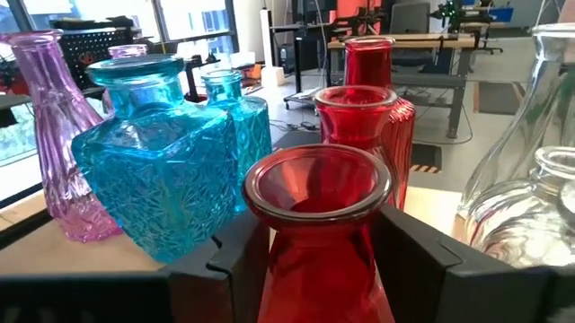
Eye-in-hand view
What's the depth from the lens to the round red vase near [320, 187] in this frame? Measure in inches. Depth: 4.0 in.
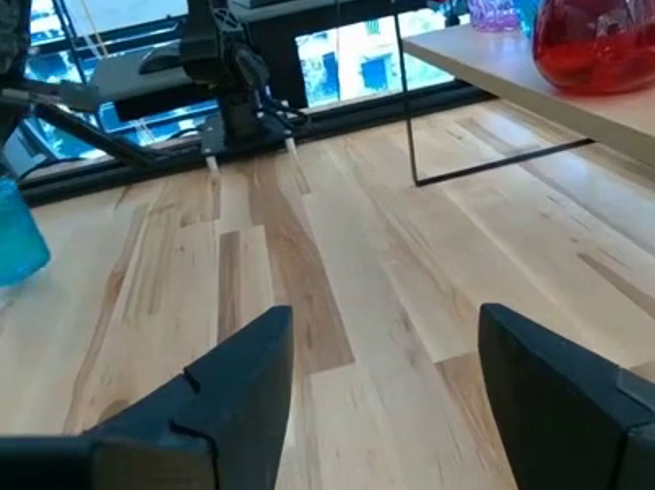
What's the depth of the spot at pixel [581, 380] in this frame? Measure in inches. Depth: 2.8 in.
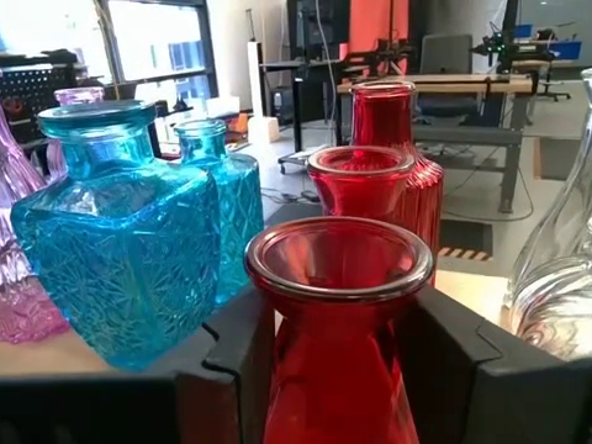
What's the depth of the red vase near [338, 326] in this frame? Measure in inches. Depth: 3.3 in.
